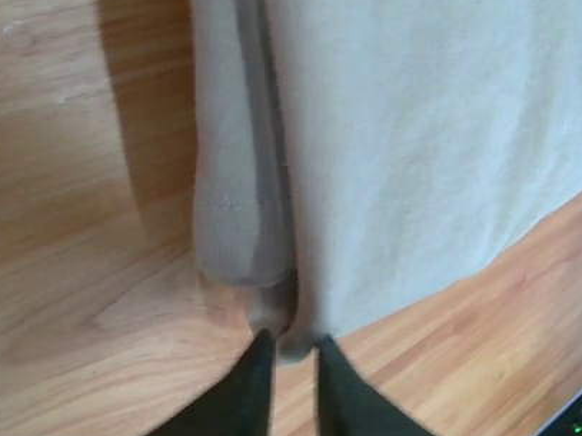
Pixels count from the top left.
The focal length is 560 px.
Distance from the claw tips to the beige cloth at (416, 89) is estimated at 0.079 m.
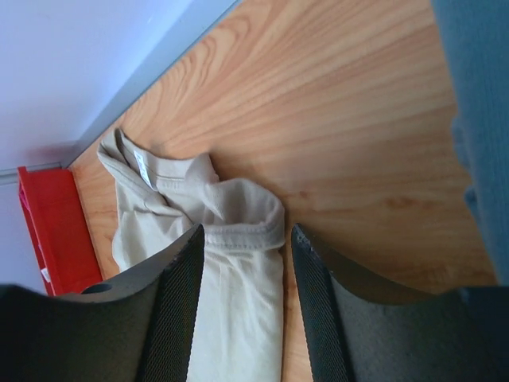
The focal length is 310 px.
Distance from the claw tips to the beige cloth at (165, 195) is estimated at 0.121 m.
